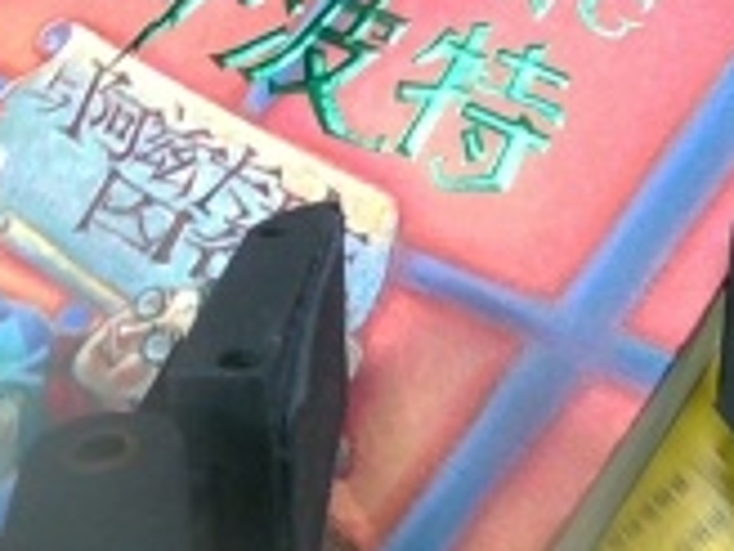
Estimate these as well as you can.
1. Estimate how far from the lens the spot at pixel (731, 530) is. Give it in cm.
Maybe 9.8 centimeters.
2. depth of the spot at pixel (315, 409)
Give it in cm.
Looks like 7.9 centimeters.
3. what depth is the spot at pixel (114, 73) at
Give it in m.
It's 0.148 meters away.
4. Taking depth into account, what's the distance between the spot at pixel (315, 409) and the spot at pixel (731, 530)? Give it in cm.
Somewhere around 4.9 centimeters.
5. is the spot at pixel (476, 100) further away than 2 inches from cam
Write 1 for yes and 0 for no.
1
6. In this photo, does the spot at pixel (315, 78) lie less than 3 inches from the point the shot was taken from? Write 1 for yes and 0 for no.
0
